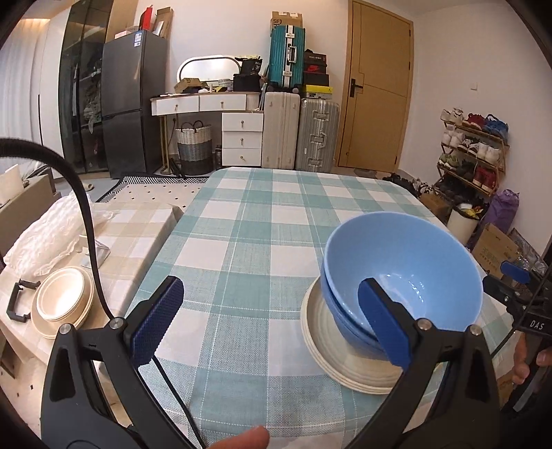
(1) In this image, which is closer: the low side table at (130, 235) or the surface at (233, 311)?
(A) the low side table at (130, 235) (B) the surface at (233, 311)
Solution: (B) the surface at (233, 311)
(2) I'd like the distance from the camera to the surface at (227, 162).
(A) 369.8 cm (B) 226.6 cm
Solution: (B) 226.6 cm
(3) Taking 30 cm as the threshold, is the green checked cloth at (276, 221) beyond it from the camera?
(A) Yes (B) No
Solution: (A) Yes
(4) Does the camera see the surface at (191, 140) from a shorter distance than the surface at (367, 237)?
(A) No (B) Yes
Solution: (A) No
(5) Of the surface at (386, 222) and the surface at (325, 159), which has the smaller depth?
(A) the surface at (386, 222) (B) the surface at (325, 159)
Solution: (A) the surface at (386, 222)
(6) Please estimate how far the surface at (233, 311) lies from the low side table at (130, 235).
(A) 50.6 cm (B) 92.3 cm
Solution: (A) 50.6 cm
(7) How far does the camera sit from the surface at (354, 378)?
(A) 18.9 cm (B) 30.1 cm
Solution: (A) 18.9 cm
